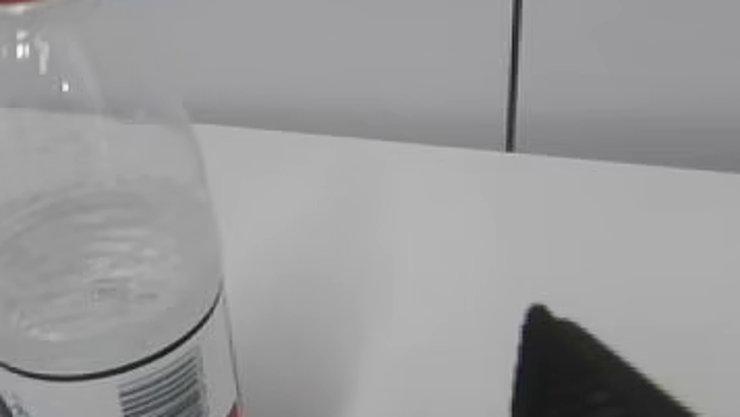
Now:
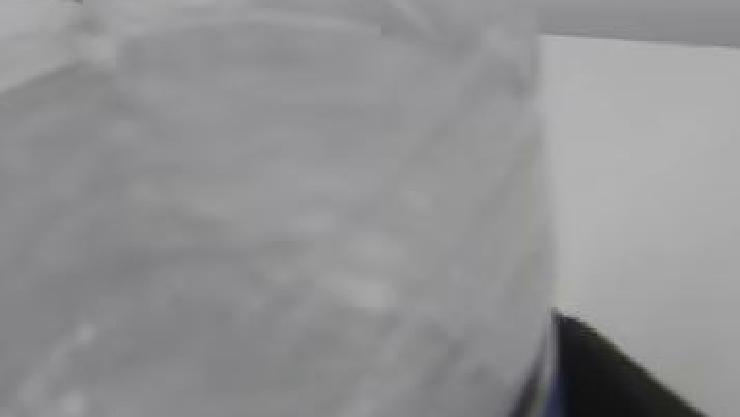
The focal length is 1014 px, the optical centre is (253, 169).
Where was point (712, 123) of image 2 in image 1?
[287, 179]
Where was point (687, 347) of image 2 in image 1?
[268, 296]
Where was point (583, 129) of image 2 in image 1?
[218, 183]
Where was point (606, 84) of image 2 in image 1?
[231, 156]
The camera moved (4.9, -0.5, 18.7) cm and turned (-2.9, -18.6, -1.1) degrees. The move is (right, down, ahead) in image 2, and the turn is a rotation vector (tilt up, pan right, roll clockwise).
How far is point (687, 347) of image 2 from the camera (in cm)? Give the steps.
In image 1: (268, 296)
Lens distortion: small
Without the rotation = (268, 296) rotated by (2.9, 18.6, 1.1) degrees = (608, 253)
Shift in y = 253 − 347 = -94 px
Pixels from centre = 253 − 169 = 84 px
Depth = (focal length × move down − pixels from centre × move ahead) / shift = (1014 × (-0.5) − 84 × 18.7) / (-94) = (-507 − 1570.8) / (-94) = -2077.8 / (-94) = 22.1 cm
